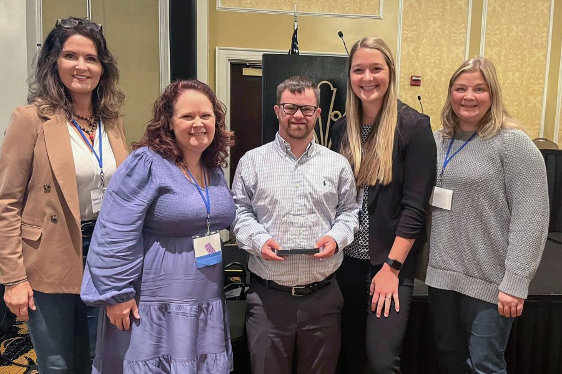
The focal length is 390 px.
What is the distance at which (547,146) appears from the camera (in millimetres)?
4062

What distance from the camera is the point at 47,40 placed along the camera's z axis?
4.46 ft

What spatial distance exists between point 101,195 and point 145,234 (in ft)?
0.91

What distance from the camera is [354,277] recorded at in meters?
1.52

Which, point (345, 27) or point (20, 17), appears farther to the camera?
point (345, 27)

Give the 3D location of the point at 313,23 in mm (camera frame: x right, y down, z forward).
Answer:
(340, -1735, 4141)

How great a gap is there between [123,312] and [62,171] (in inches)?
20.0

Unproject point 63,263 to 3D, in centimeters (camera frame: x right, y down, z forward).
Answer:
(-73, 26, 131)

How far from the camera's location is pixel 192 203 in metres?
1.20

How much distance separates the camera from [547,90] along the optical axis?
442 centimetres

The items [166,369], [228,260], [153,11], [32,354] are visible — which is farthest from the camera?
[153,11]

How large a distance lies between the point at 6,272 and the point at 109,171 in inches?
17.7

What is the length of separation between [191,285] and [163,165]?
38 cm

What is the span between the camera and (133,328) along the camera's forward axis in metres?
1.20

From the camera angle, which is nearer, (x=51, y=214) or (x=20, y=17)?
(x=51, y=214)

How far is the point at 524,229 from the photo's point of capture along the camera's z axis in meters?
1.33

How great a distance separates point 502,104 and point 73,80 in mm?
1528

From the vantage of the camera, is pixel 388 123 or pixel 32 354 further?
pixel 32 354

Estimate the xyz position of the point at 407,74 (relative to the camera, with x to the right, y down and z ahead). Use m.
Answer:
(1.39, -1.24, 4.30)

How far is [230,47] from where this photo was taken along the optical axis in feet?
13.4

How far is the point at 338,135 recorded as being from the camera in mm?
1642

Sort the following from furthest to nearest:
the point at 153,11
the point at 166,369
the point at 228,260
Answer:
the point at 153,11 > the point at 228,260 > the point at 166,369

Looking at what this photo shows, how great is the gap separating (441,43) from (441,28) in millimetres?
158
